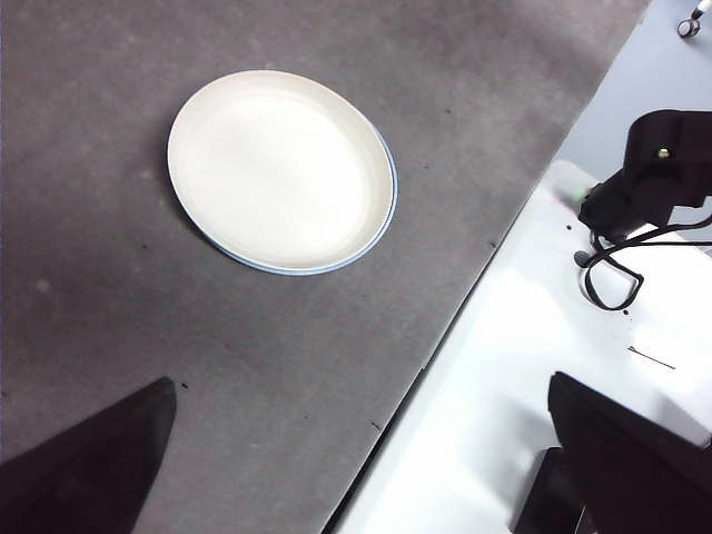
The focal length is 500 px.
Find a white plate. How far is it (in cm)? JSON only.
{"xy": [278, 168], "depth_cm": 48.3}
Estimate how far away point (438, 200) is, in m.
0.526
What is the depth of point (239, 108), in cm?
49.0
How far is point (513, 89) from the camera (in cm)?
60.9
